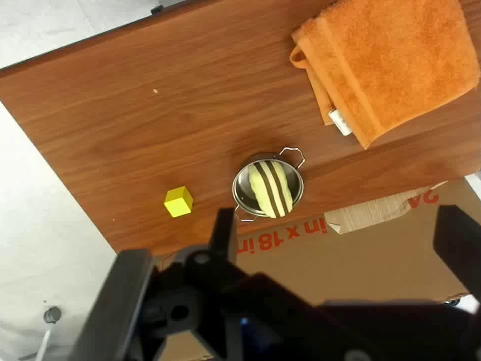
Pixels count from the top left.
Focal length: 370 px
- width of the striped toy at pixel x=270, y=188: 5 centimeters
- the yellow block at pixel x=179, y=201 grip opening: 4 centimeters
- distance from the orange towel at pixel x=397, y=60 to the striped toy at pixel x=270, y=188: 22 centimeters
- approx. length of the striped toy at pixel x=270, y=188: 8 centimeters
